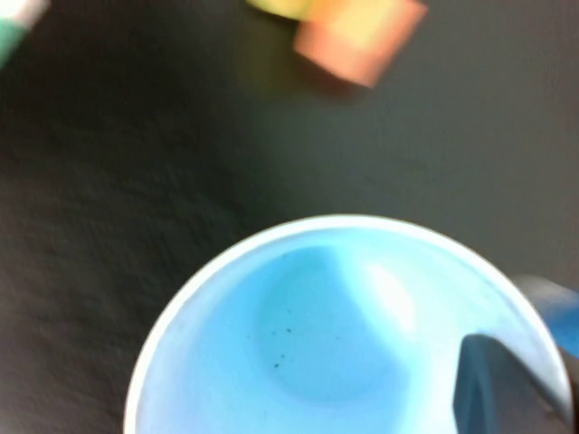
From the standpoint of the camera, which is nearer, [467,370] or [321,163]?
[467,370]

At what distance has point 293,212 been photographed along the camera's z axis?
1.080 feet

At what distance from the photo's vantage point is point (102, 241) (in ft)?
1.030

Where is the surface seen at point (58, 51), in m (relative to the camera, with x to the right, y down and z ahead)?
(-0.134, -0.103, 0.329)

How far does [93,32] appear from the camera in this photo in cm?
33.4

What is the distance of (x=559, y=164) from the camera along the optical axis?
354mm

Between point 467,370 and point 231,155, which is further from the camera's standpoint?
point 231,155

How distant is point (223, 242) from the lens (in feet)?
1.054

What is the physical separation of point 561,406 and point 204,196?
0.850 feet

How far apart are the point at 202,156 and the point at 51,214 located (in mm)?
92

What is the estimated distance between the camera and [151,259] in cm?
31.6

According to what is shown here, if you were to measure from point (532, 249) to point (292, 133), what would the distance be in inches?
6.55

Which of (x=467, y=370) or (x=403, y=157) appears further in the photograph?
(x=403, y=157)

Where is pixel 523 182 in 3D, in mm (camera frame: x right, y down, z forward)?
(153, -26, 350)

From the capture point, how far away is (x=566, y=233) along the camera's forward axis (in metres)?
0.349

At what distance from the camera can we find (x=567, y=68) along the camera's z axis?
0.361 metres

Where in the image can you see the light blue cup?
(335, 334)

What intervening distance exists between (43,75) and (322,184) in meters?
0.178
